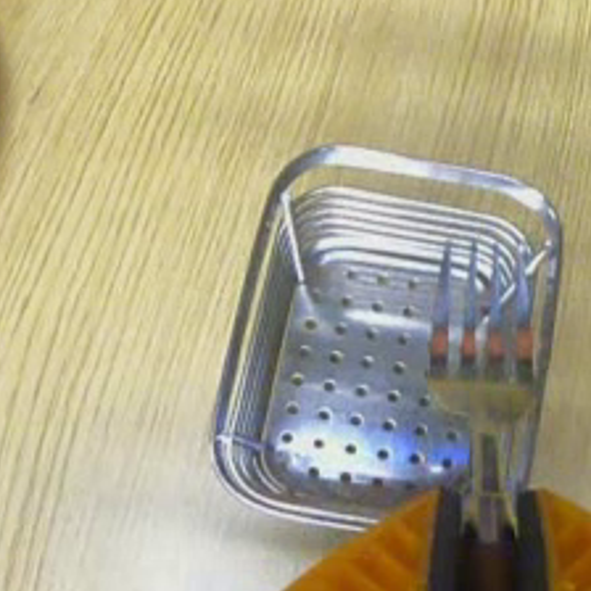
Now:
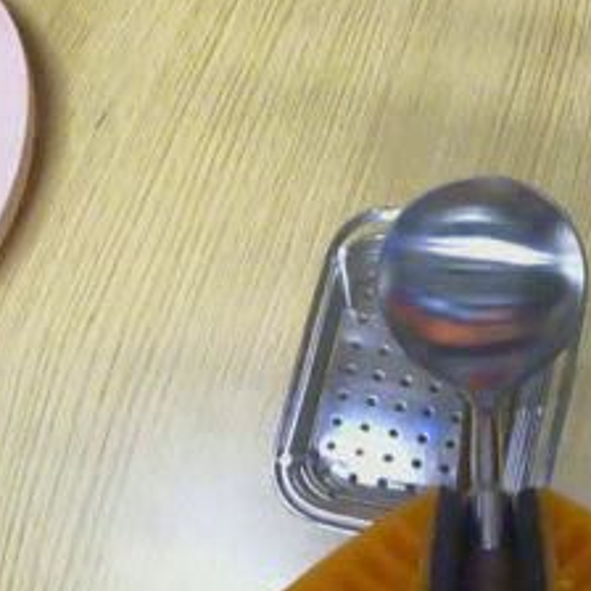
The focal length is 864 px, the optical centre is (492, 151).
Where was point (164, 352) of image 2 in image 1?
[104, 340]
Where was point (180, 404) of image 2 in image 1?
[122, 397]
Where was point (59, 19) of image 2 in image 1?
out of view
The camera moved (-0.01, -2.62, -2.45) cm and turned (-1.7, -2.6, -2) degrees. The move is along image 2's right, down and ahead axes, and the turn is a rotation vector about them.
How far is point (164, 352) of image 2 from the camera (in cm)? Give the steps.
In image 1: (104, 340)
Lens distortion: too large to triangulate
Depth by eye ~ 31.5 cm
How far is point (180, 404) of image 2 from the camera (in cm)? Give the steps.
In image 1: (122, 397)
Lens distortion: too large to triangulate
Depth by eye ~ 30.7 cm
